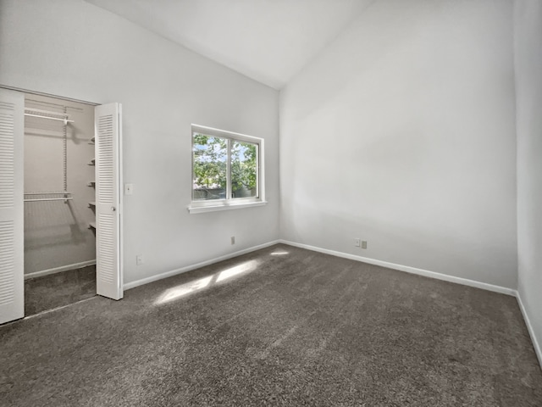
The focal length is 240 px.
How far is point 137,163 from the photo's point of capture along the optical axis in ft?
9.23

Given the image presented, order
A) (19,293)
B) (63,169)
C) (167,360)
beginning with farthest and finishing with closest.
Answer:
(63,169) → (19,293) → (167,360)

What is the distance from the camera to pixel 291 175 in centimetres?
464

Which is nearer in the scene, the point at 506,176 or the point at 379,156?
the point at 506,176

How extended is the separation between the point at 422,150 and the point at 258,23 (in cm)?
277

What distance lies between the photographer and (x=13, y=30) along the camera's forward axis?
2.03m

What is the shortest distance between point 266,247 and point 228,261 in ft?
3.26

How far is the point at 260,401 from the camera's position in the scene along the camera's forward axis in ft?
4.32

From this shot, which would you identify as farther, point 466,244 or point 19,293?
point 466,244

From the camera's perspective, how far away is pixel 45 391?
138 centimetres

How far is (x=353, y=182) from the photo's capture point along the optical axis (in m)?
3.80

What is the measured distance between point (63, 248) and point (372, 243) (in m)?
4.52

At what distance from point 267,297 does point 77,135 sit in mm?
3611

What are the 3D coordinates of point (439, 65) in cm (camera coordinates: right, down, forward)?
(209, -171, 299)

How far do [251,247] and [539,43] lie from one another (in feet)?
12.9

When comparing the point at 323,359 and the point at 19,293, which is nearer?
the point at 323,359

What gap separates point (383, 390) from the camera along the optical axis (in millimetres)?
1392

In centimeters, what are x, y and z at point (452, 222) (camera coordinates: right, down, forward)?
(225, 24, 296)

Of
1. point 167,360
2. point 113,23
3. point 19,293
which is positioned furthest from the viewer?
point 113,23

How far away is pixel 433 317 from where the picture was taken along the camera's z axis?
2.19 metres

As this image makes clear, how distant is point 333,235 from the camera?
4074 mm

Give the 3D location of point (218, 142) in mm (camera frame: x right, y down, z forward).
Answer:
(-844, -982, 3889)

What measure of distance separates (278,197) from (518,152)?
3.41 m
